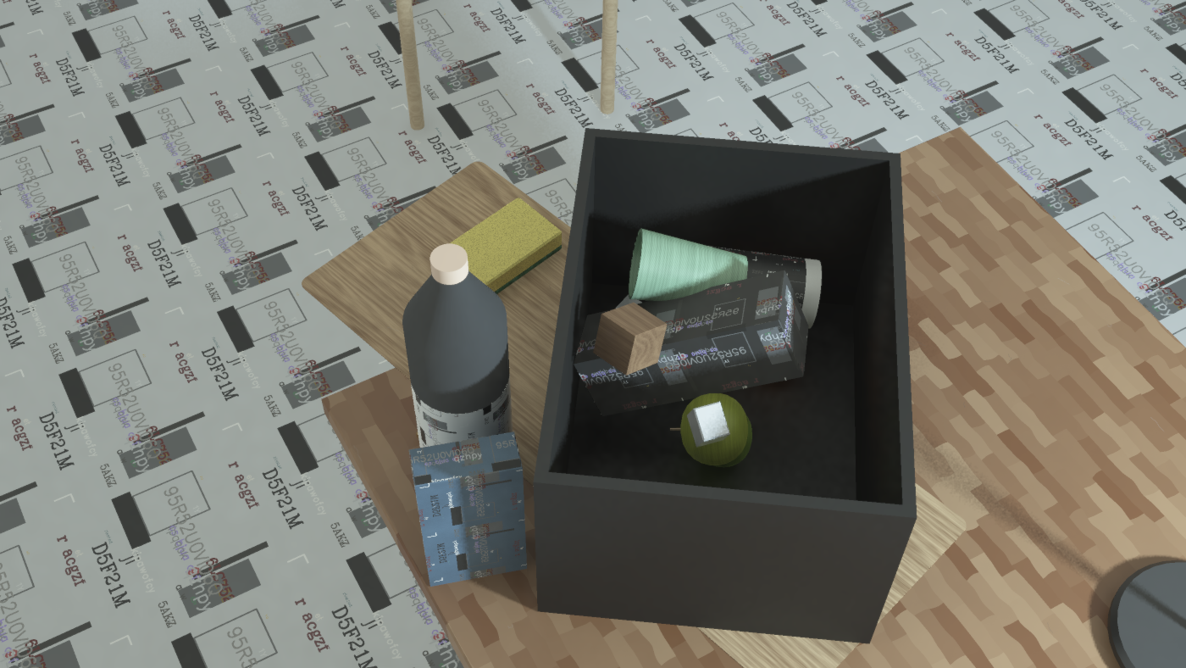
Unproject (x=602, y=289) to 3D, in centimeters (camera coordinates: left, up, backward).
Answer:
(-1.0, 4.7, -153.5)

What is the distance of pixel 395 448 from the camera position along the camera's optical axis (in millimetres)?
1411

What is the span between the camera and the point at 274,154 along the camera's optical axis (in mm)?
2797

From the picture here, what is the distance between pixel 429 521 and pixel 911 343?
1.854 feet

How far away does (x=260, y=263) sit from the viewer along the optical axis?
2627 millimetres

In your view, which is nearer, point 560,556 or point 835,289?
point 560,556

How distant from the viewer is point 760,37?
303.0cm

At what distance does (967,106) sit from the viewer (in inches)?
114.60

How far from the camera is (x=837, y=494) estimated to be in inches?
54.41

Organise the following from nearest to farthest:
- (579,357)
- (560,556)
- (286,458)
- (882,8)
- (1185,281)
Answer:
1. (560,556)
2. (579,357)
3. (286,458)
4. (1185,281)
5. (882,8)

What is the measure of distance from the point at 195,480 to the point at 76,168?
782mm

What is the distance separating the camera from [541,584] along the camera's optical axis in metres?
1.263

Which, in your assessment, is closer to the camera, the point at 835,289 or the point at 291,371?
the point at 835,289

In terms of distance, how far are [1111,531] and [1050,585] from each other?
0.297 ft

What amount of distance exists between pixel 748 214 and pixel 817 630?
1.360 ft

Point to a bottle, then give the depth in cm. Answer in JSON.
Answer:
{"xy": [457, 353], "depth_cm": 118.6}

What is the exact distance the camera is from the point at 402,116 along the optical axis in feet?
9.409

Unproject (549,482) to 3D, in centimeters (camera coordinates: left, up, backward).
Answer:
(3.4, -11.7, -113.1)

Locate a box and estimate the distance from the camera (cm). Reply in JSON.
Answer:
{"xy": [706, 346], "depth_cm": 128.5}
